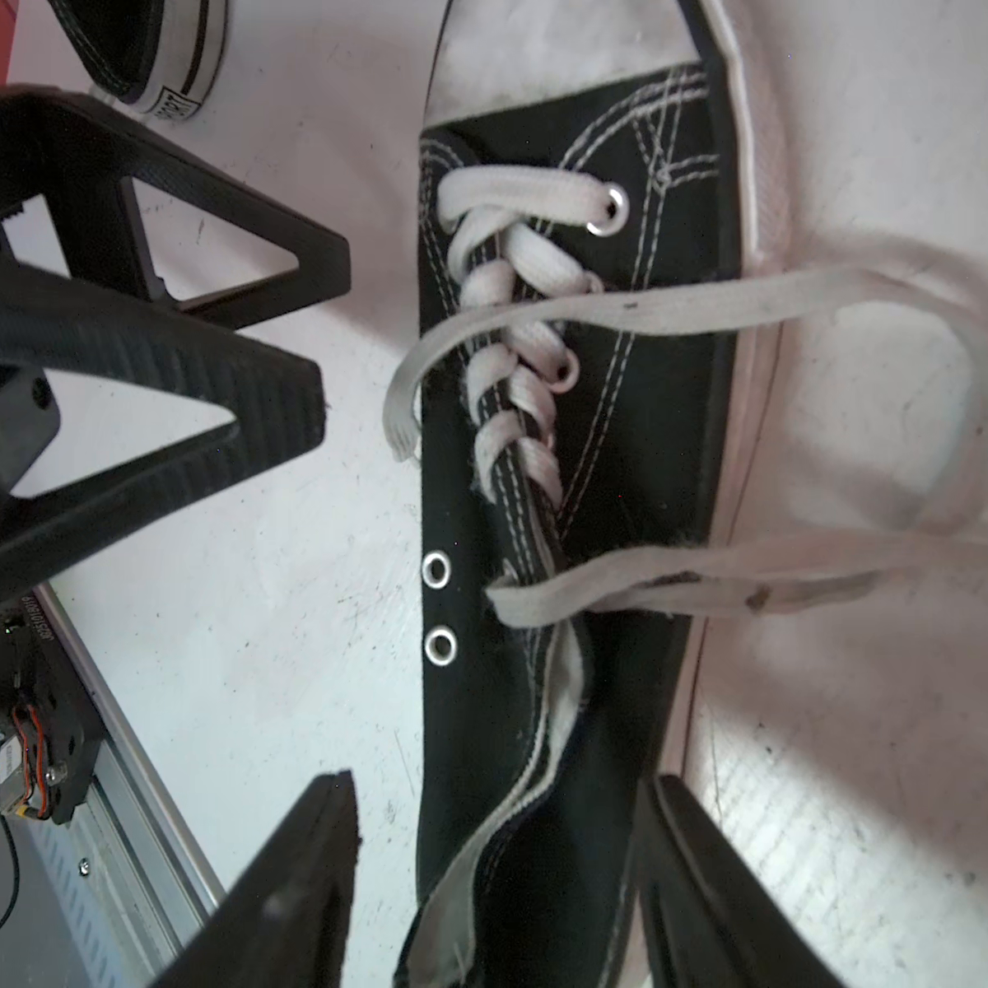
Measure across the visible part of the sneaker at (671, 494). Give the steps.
Real size ≈ 12.0 cm
Opposite edges: (422, 494), (985, 494)
Apparent size = 985 − 422 = 563 px
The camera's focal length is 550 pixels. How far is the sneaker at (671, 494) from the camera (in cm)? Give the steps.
Depth = focal length × real size / apparent size = 550 × 12.0 / 563 = 11.7 cm
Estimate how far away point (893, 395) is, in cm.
11.4
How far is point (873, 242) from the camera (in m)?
0.12
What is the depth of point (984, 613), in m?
0.11
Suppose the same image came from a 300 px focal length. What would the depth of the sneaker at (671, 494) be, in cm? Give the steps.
Depth = focal length × real size / apparent size = 300 × 12.0 / 563 = 6.4 cm
